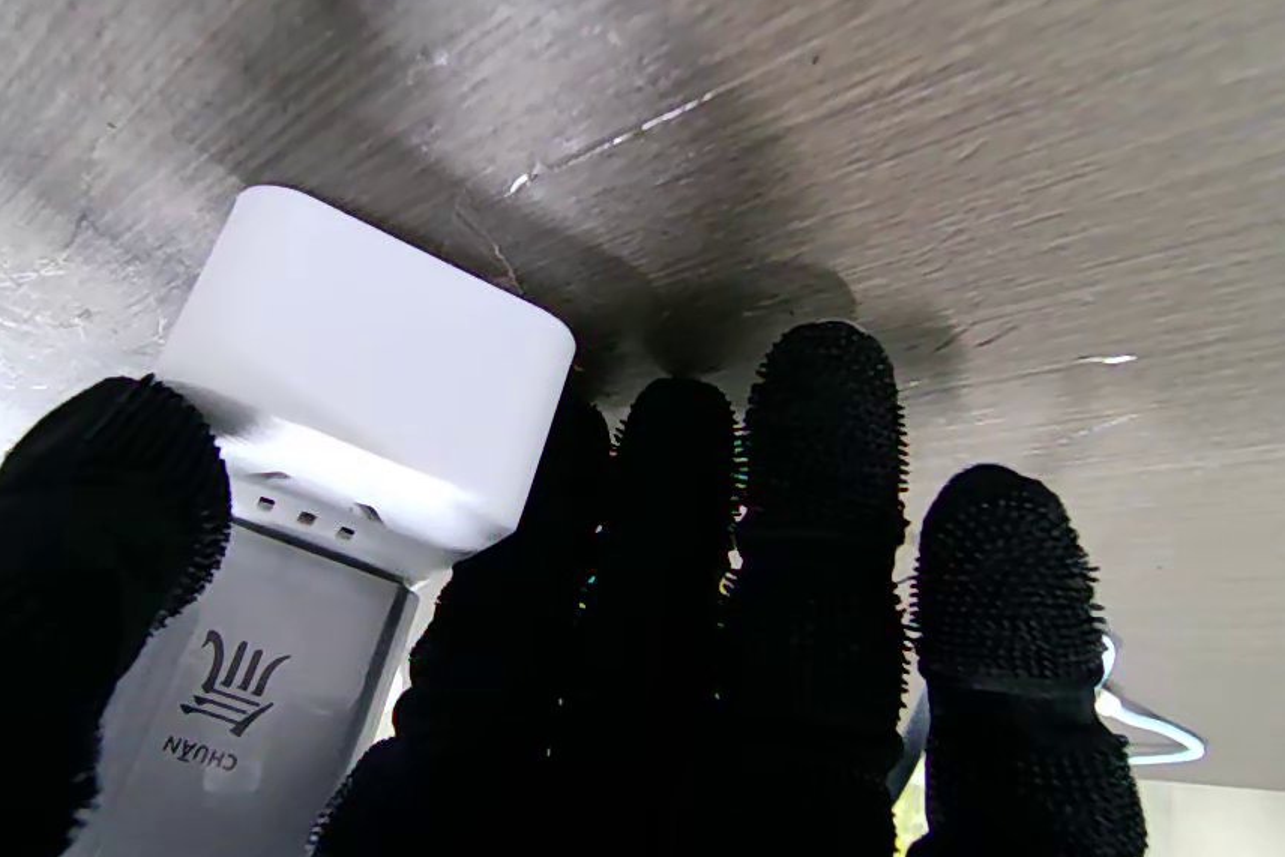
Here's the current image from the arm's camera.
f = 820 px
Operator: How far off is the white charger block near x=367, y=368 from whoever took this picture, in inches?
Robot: around 3.5 inches
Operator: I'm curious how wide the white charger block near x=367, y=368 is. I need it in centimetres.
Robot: around 4.1 centimetres
